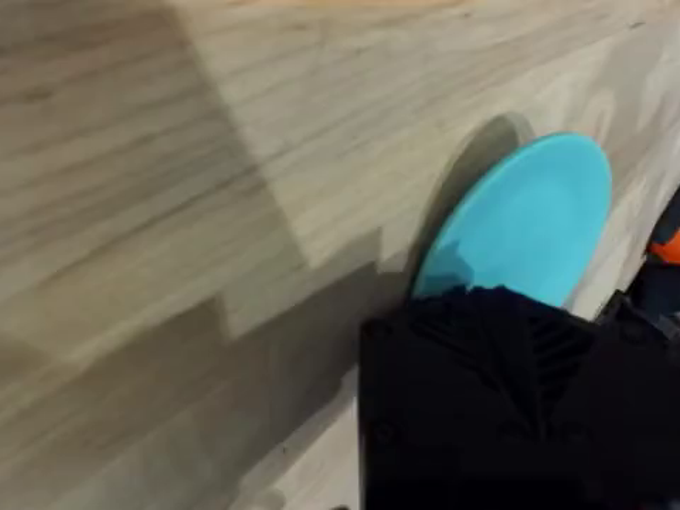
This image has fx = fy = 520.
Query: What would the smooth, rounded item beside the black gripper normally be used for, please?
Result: It looks like a plate, which is normally used for serving or holding food.
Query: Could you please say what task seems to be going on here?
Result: The gripper seems to be picking up or setting down a turquoise plate on a wooden surface.
Query: Quick check: how far is the turquoise plate seen at (529, 218) from the spot at (51, 278)? Reply in plain English.
Result: My estimate is 168 millimeters.
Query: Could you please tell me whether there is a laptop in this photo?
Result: No, there is no laptop in view.
